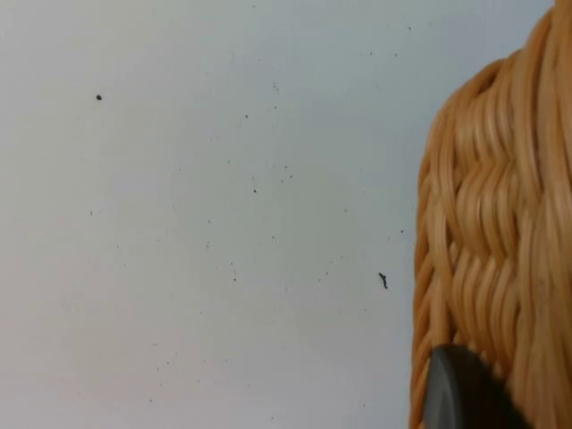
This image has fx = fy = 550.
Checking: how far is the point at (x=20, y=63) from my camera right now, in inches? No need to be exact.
9 in

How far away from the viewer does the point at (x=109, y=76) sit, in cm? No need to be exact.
26 cm

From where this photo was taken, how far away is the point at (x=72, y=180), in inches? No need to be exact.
10 in

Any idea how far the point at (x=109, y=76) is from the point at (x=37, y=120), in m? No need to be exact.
0.04 m

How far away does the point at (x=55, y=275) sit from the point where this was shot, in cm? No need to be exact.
24 cm

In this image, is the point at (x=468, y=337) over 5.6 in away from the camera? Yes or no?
no

